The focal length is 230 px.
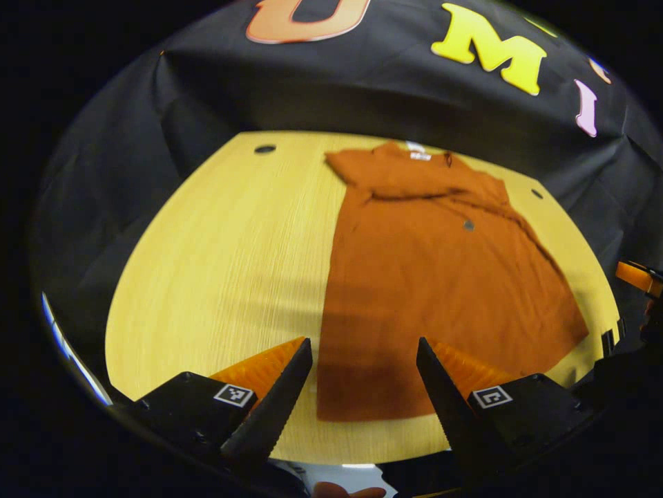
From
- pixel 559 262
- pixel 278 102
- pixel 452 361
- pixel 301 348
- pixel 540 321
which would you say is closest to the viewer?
pixel 452 361

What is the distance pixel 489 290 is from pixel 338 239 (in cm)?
22.7

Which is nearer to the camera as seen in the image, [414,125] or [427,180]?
[427,180]

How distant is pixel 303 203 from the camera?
0.35 meters

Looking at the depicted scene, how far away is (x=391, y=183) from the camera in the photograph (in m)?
0.38

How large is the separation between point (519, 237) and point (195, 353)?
561 mm

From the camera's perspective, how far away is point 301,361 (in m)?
0.12

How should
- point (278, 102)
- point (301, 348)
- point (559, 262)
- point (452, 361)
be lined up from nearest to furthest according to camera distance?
1. point (452, 361)
2. point (301, 348)
3. point (559, 262)
4. point (278, 102)

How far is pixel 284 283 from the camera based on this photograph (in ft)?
0.82

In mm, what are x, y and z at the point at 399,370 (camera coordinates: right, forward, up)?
(63, 184, -139)

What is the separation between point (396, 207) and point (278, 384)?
0.33 metres

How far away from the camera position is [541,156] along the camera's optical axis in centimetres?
43.2

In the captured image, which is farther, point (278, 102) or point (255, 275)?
point (278, 102)

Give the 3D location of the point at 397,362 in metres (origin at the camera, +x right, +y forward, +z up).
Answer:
(0.062, 0.190, -0.131)

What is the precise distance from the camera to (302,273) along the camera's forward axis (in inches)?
10.31

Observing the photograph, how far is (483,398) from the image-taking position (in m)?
0.05

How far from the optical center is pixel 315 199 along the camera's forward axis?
0.35m

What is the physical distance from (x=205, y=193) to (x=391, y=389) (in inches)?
17.80

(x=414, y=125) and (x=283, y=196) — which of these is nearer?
(x=283, y=196)

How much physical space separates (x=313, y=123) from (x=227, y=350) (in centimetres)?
60.9

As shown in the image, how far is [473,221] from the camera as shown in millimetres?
334

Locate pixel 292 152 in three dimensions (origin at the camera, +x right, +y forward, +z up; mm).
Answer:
(-101, 474, 256)

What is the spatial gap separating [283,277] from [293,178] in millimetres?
235
